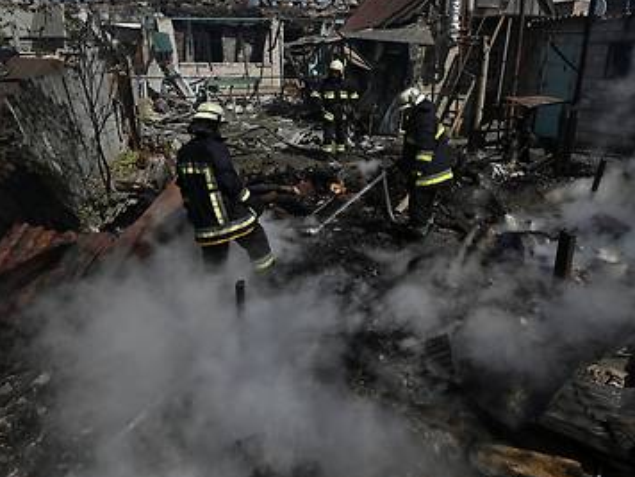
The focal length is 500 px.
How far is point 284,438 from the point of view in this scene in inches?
125

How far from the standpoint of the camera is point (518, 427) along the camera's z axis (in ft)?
10.4

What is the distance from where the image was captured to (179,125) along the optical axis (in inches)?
563

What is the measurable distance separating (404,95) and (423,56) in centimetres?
654

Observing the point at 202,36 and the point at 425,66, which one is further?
the point at 202,36

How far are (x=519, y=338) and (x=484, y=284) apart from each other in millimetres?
1062

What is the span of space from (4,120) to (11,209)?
0.85 m

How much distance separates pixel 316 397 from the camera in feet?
11.5

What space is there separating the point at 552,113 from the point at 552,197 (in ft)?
19.9

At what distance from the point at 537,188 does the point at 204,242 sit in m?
6.05

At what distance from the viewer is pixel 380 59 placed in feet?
45.6

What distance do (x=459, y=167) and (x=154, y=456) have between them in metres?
6.47

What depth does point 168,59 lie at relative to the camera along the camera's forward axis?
67.2 ft

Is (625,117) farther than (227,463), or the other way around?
(625,117)

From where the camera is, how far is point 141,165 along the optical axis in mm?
9153

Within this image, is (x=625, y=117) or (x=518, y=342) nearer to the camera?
(x=518, y=342)

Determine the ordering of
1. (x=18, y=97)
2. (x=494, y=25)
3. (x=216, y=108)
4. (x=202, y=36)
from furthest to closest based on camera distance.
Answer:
(x=202, y=36) → (x=494, y=25) → (x=18, y=97) → (x=216, y=108)

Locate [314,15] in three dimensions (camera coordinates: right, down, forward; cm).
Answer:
(-7, -964, 2104)

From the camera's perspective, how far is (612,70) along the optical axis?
35.9 ft

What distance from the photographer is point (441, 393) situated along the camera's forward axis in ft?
11.7

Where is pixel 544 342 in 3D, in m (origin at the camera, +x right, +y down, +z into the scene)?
(1.91, 0.85, 4.11)

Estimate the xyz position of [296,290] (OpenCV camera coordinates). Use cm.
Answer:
(-19, 51, 515)

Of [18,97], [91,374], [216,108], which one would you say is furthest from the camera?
[18,97]
